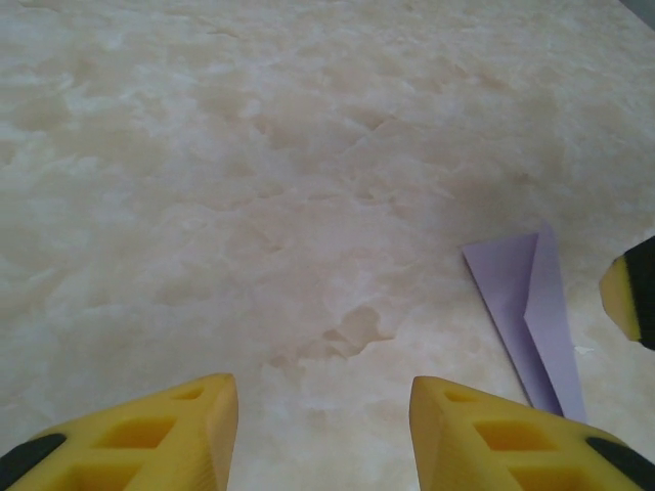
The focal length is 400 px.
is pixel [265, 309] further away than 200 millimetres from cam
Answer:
Yes
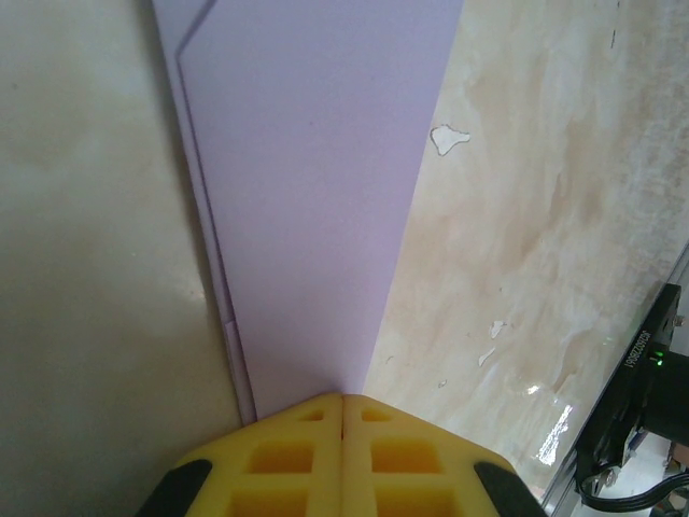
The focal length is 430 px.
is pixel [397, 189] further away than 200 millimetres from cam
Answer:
No
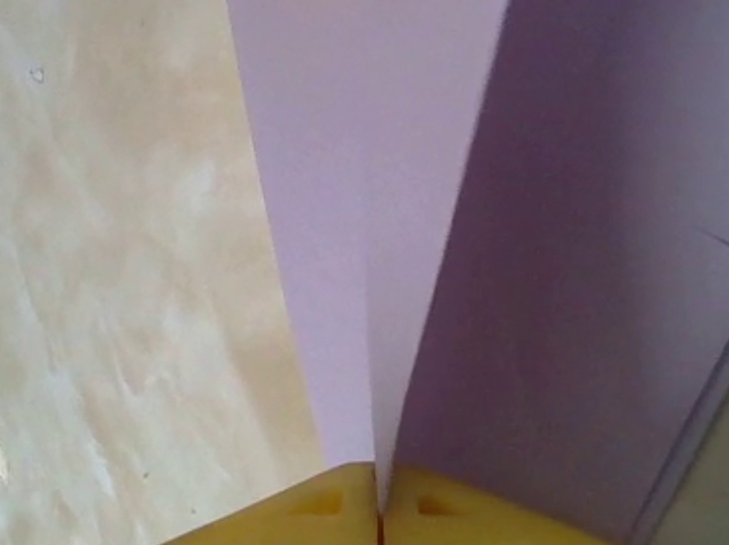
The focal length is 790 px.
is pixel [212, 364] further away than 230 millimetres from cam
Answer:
No
